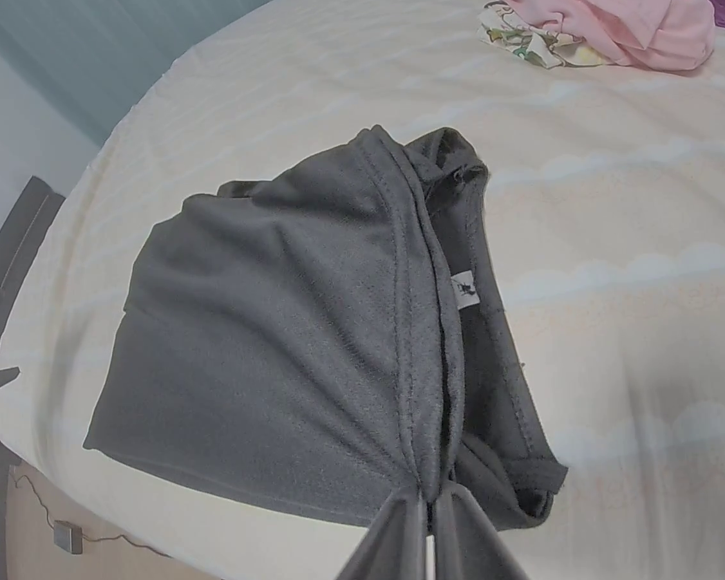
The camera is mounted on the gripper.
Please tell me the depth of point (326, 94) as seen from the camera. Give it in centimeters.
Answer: 33.2 cm.
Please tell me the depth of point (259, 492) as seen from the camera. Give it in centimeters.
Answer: 14.8 cm.
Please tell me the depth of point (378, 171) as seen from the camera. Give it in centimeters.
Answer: 17.0 cm.
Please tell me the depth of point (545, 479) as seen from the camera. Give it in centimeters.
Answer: 10.2 cm.
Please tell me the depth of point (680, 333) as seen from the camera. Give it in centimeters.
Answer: 10.3 cm.
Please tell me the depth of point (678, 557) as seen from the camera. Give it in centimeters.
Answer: 6.6 cm.
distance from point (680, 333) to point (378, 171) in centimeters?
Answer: 16.5 cm.
